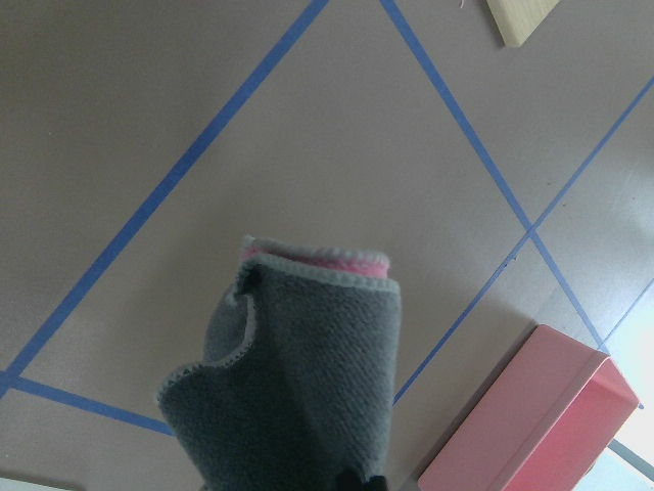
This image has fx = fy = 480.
depth check: the cloth at column 308, row 380 beyond the spot at pixel column 573, row 37? (Y/N)
=> N
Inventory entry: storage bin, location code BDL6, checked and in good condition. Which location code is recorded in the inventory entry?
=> The recorded location code is BDL6.
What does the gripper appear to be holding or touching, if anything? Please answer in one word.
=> Cloth
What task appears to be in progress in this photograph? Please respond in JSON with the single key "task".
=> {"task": "handling a cloth above a tiled surface"}
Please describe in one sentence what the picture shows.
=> The picture shows a grey cloth with a pink part visible at its upper edge, above a tiled surface with blue lines, with a pink open container at the lower right and part of a pale block at the top.
